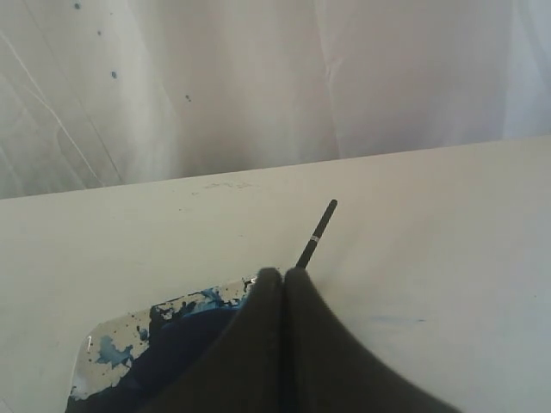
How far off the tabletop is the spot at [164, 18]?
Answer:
21.4cm
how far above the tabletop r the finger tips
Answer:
28.2cm
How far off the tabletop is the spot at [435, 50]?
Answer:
11.4cm
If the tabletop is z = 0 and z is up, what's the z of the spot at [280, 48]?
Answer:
15.1cm
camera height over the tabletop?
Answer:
38.5cm
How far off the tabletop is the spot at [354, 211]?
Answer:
0.0cm
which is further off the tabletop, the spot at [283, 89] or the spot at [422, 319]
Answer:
The spot at [283, 89]
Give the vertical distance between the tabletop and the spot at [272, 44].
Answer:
15.9cm
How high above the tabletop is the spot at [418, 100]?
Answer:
4.1cm
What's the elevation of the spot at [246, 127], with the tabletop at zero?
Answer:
3.0cm
